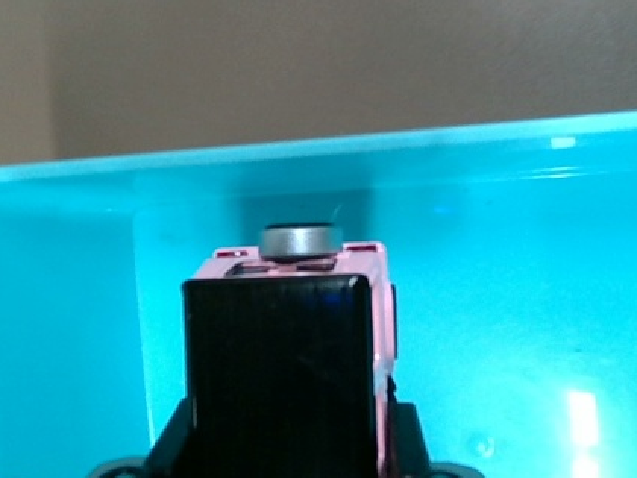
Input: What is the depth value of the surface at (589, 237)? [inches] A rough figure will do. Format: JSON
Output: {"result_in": 9}
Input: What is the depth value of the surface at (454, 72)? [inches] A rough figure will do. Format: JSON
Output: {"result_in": 9}
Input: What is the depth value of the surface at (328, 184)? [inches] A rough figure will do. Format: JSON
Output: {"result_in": 9}
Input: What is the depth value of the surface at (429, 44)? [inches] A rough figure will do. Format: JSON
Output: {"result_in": 9}
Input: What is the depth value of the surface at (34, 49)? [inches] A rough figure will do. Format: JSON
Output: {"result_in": 11}
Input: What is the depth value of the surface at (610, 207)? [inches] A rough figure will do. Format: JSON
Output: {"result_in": 9}
